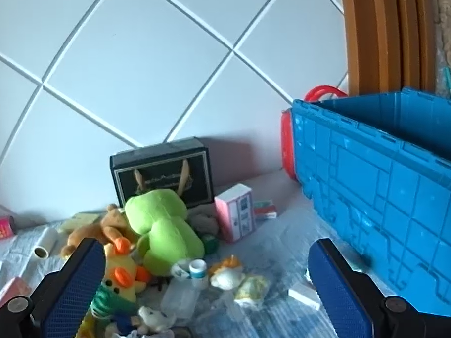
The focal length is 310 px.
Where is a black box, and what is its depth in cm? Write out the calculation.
Location: (161, 174)
Endpoints: (114, 186), (211, 169)
Span in pixels = sqrt((211 - 114)**2 + (186 - 169)**2) = 98 px
True span ~ 28.0 cm
Distance from the camera = focal length * true span / span in pixels = 310 * 28.0 / 98 = 88.6 cm
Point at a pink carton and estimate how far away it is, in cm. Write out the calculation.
Location: (236, 218)
Endpoints: (231, 187), (242, 238)
Span in pixels = sqrt((242 - 231)**2 + (238 - 187)**2) = 52 px
True span ~ 13.0 cm
Distance from the camera = focal length * true span / span in pixels = 310 * 13.0 / 52 = 77.5 cm
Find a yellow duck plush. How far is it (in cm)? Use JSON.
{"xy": [122, 275], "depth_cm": 51.3}
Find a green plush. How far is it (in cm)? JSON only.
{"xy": [165, 226], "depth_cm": 62.9}
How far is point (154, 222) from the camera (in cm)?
64.4
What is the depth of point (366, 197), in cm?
46.8
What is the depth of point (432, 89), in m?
1.08
